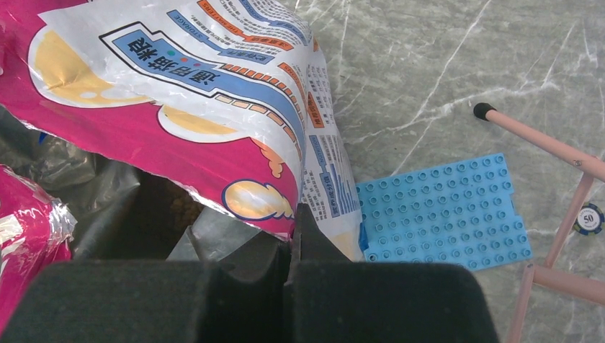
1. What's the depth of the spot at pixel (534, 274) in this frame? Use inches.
~12.8 inches.
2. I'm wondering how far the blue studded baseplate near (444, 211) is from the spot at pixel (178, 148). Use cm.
~33.1 centimeters.
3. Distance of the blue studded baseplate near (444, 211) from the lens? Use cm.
~36.7 centimeters.
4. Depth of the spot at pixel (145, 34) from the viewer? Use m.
~0.167 meters.
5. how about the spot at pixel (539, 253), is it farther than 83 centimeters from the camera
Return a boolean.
False
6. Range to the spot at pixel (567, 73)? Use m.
~0.399 meters.
